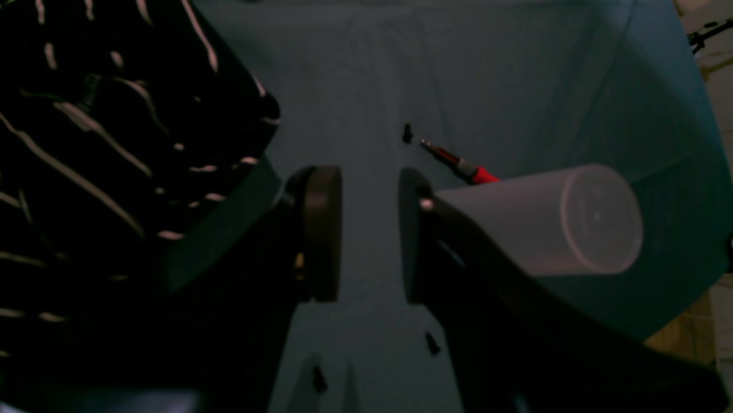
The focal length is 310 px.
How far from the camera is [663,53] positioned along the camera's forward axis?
522 mm

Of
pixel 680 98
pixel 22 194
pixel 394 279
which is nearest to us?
pixel 22 194

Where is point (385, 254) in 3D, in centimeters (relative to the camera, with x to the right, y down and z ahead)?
(1.6, 4.0, 26.7)

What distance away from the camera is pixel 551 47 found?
0.405 meters

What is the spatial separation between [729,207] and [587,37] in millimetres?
391

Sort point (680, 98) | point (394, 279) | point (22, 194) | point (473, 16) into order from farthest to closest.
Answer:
point (680, 98) → point (473, 16) → point (394, 279) → point (22, 194)

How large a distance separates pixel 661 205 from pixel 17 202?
2.193 ft

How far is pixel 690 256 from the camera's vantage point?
1.461 feet

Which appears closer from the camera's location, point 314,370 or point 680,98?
point 314,370

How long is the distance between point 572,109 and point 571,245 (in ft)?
0.988

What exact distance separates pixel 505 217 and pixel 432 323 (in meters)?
0.119

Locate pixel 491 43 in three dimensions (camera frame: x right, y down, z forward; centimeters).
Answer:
(14.5, -18.9, 36.4)

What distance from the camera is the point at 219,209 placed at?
8.89 inches

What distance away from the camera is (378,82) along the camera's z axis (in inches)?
11.65

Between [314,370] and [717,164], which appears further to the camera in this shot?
[717,164]

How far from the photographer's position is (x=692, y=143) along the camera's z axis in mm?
504

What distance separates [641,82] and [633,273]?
30.2cm

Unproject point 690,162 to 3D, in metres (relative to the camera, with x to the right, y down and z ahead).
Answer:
(0.516, -0.071, 0.492)

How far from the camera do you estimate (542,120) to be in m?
0.374

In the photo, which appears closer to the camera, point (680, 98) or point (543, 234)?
point (543, 234)

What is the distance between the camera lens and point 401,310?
0.263 meters

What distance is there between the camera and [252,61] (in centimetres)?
25.4

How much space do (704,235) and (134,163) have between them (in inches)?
28.23
